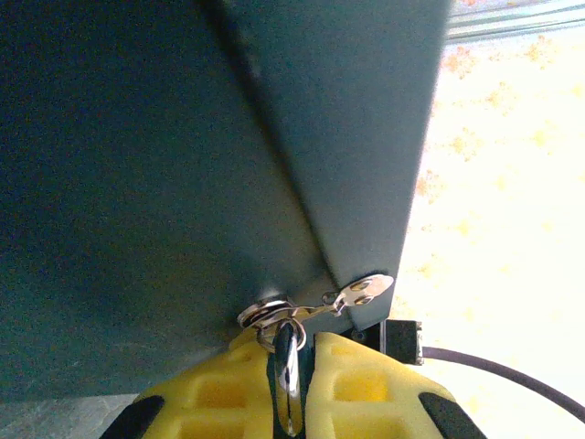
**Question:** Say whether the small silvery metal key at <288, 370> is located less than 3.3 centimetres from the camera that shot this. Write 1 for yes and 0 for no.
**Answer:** 0

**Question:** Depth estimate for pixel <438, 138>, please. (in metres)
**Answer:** 0.616

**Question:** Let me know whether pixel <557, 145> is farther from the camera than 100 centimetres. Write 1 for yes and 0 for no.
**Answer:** 0

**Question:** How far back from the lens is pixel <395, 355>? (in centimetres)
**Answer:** 18.8

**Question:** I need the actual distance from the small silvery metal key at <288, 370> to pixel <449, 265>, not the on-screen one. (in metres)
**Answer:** 0.598

